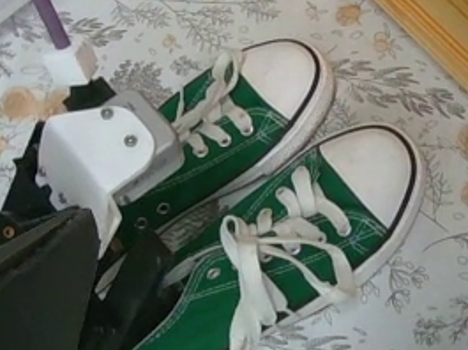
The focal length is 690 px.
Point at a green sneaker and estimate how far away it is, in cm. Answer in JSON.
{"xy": [318, 228], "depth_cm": 43.3}
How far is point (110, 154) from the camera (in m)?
0.317
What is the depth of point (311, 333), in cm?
45.4
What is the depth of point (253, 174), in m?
0.475
